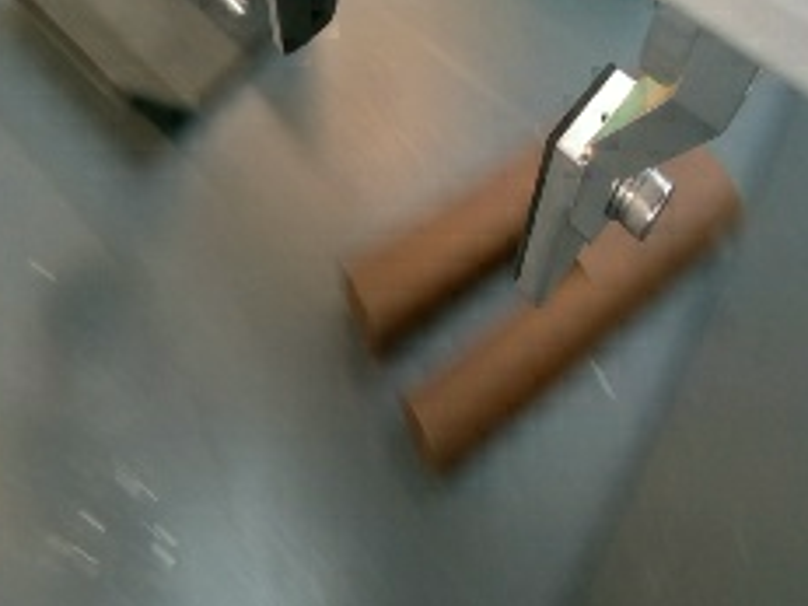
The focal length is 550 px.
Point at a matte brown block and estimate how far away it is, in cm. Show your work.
Pixel: (526, 355)
Opposite edges: (420, 446), (725, 174)
Apparent span = √((725 - 420)² + (446 - 174)²) = 409 px
Physical span ≈ 15.0 cm
Distance = focal length × physical span / apparent span = 550 × 15.0 / 409 = 20.2 cm
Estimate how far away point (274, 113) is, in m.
0.251
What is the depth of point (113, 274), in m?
0.214
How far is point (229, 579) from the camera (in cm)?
17.3
